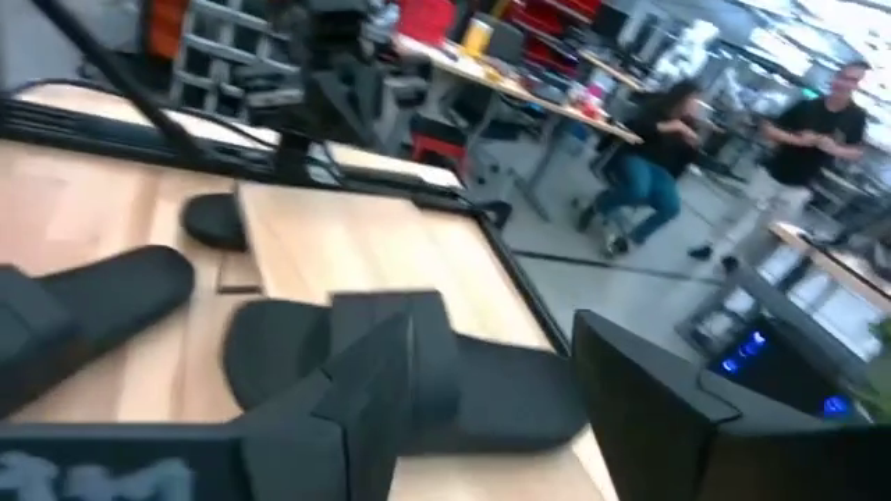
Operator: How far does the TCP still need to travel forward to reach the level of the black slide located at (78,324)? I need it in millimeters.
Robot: 216mm
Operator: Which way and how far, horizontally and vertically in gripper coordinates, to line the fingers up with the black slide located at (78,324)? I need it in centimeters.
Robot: 30.4cm left; 12.3cm down
